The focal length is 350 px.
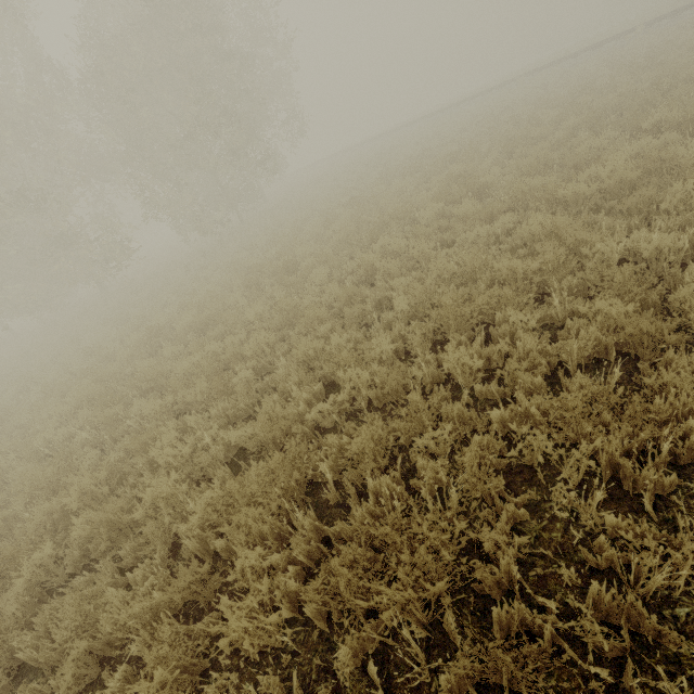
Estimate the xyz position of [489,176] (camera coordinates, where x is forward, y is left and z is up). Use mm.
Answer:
(10227, -4202, 5033)

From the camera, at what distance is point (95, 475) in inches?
203

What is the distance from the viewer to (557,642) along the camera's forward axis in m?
2.27

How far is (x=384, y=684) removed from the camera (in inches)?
97.2

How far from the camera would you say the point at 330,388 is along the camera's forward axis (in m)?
5.56

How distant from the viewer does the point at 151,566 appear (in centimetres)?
385

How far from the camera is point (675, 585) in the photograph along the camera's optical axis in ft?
6.97

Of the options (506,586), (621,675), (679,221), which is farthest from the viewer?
(679,221)

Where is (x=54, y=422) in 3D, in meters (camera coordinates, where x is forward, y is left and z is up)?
(7.94, 6.69, -1.72)

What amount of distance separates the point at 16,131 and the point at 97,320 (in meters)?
9.07

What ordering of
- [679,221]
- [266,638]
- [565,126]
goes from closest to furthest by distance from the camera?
[266,638] → [679,221] → [565,126]

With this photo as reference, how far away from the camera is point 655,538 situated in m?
2.47

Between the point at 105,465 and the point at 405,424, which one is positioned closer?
the point at 405,424

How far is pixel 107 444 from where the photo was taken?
6613mm

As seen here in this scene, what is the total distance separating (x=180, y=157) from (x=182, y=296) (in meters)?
10.2

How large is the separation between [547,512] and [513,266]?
3.48 m

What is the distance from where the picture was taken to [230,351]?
702 centimetres

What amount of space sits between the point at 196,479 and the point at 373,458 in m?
3.01

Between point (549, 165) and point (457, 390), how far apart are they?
7415 mm

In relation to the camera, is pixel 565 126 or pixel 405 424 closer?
pixel 405 424

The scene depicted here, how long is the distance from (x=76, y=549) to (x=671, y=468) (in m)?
6.63

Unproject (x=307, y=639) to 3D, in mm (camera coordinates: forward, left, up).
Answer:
(2883, 329, -2428)

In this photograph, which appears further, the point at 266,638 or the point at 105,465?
the point at 105,465
